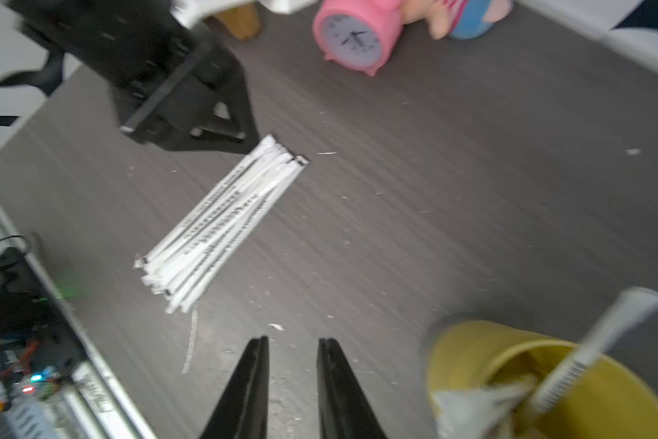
Robot, how far up or down in your own frame do you need to shift to line up with the pink alarm clock at column 358, row 20? Measure in cm. Number only. Use signs: + is down.
-8.1
How far apart are the jaw tips and the yellow cup at column 612, row 414? Measure in cm. Number only.
25.8
Which side of the fingers is the pink alarm clock at column 358, row 20 on, and how far over? Measure in cm. Number only. Count right as positive.
+6.5
How much more must the gripper move forward for its fingers to be level with the pink alarm clock at column 358, row 20? Measure in cm. Number only.
32.5
